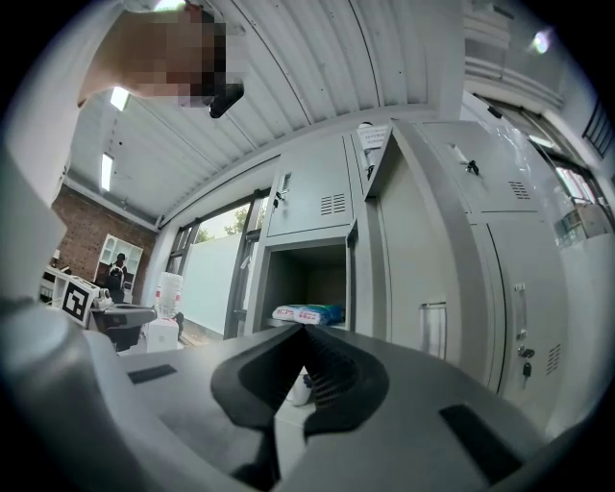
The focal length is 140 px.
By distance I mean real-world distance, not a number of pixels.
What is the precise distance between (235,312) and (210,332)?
613mm

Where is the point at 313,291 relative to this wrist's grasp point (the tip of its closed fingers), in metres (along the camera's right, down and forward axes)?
(0.037, 0.164, 0.607)

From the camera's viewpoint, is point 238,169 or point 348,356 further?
point 238,169

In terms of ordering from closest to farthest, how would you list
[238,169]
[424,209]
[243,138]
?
[424,209], [243,138], [238,169]

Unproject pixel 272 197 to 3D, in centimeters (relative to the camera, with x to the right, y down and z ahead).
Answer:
(-12.8, -18.6, 50.0)

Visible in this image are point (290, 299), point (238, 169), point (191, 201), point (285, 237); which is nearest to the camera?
point (285, 237)

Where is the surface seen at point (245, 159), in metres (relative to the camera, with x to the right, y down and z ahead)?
(-0.769, -1.097, 1.546)

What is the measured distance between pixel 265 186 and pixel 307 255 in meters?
1.637

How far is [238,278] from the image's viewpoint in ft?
4.478

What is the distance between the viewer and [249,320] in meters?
0.354

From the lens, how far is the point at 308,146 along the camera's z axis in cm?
52.6

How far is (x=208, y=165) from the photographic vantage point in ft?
5.600

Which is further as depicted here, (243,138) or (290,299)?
(243,138)

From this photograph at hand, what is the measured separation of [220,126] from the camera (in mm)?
1208

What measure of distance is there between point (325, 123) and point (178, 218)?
10.850 ft

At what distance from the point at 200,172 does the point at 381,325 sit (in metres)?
2.725

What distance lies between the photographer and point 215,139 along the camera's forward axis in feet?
4.451

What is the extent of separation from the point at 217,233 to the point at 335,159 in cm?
216.2

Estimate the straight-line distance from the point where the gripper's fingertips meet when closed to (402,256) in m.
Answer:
0.108

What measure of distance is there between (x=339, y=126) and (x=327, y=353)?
1635 millimetres

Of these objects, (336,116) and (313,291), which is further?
(336,116)

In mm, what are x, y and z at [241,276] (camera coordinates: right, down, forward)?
(-668, 279, 1378)

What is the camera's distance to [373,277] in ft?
0.518

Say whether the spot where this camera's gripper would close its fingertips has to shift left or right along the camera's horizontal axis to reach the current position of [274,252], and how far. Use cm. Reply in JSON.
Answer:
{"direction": "left", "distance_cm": 10.4}

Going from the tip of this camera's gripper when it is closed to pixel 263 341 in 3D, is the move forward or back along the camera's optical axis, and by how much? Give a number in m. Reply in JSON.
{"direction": "back", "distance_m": 0.031}

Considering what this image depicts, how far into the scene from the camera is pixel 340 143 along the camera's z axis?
45.7 cm

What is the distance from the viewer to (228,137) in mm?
1362
